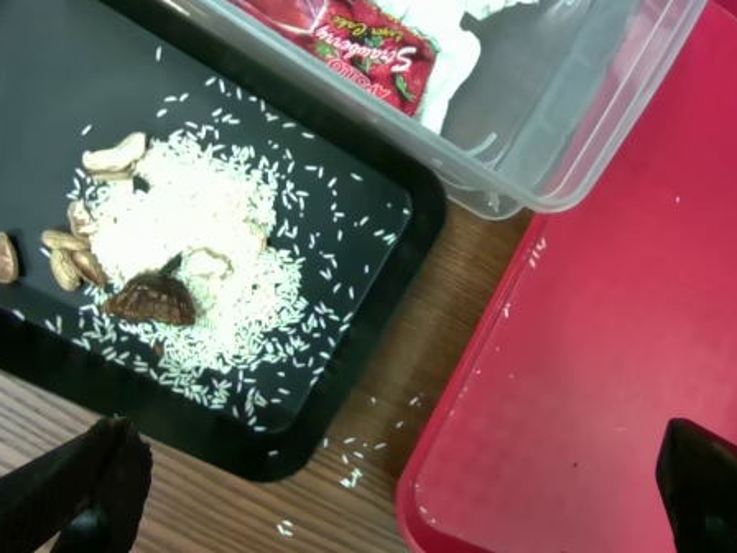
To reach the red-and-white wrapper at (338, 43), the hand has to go left.
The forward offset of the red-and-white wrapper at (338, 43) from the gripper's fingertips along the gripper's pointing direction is 225 millimeters.
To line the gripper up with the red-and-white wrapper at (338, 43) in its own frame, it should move 35 millimeters to the left and 51 millimeters up.
